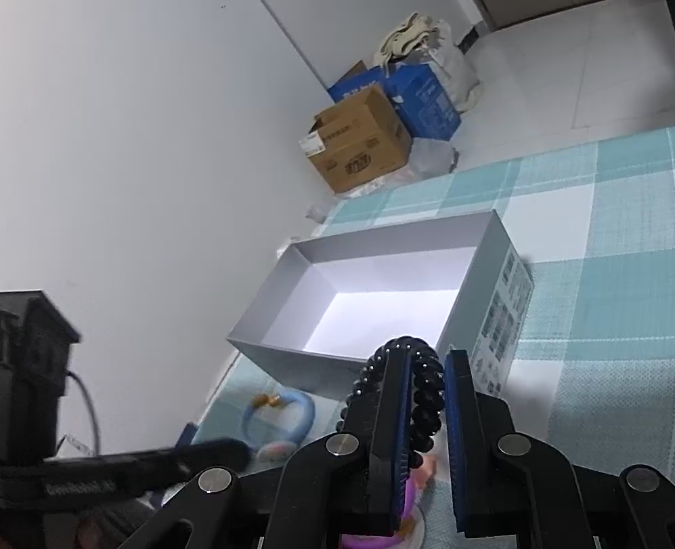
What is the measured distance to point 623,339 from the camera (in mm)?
167

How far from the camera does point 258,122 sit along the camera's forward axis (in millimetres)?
1190

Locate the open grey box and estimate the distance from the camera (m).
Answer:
[378, 305], 0.313 m

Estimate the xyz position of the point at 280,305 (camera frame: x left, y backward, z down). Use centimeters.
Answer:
(4.5, -32.6, 2.4)

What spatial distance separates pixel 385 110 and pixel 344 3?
673mm

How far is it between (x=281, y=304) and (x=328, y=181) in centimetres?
99.7

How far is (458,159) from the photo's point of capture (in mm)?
1261

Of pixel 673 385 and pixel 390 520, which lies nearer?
pixel 390 520

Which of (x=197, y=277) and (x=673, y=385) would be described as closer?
(x=673, y=385)

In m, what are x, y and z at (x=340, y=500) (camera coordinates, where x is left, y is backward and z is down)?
(0.001, -0.068, 0.041)

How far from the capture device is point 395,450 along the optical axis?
0.077 metres

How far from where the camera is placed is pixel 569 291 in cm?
20.9

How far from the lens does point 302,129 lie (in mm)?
1303

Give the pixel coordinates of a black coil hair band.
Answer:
(427, 398)

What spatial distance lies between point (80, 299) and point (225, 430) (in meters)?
0.745

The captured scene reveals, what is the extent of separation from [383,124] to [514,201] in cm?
90.4

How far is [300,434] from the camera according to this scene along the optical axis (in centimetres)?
27.0

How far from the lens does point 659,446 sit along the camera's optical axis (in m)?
0.123

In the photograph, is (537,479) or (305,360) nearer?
(537,479)
